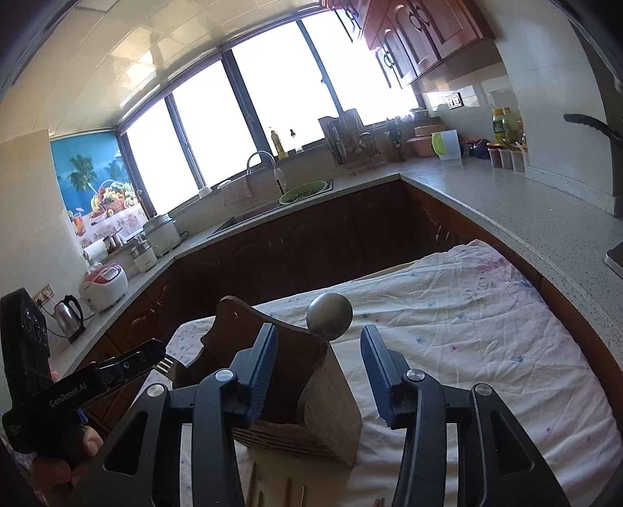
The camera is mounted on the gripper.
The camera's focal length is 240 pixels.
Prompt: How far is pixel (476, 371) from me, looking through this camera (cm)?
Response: Somewhere near 21.4 cm.

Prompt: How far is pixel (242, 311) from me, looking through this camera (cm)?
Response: Somewhere near 18.2 cm.

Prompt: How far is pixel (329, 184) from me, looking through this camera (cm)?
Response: Somewhere near 135.1 cm.

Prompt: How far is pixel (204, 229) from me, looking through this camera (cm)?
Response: Somewhere near 176.2 cm.

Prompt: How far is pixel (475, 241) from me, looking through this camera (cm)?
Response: Somewhere near 42.3 cm.

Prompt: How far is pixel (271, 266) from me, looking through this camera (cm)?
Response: Somewhere near 134.3 cm.

